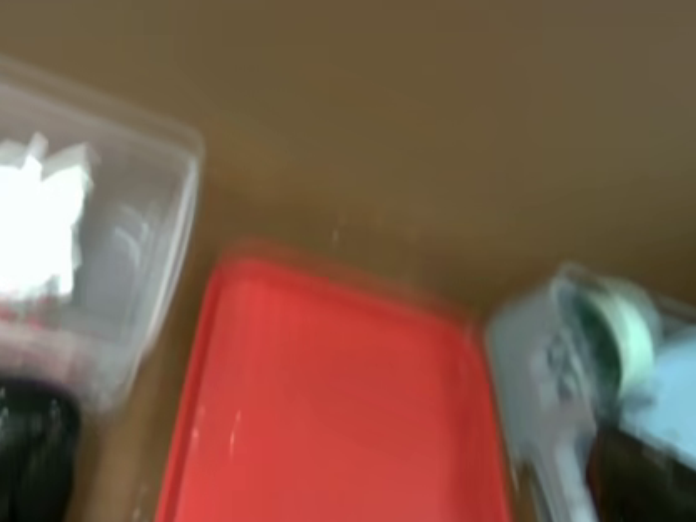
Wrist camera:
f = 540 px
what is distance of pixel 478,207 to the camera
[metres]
Approximately 0.673 metres.
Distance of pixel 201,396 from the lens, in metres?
0.418 metres from the camera.
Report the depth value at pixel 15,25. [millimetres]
Somewhere near 475 millimetres.
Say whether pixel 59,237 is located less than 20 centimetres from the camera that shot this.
No.
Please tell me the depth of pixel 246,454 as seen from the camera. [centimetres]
It's roughly 40.9 centimetres from the lens.
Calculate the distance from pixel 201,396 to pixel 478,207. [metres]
Just about 0.411 metres.
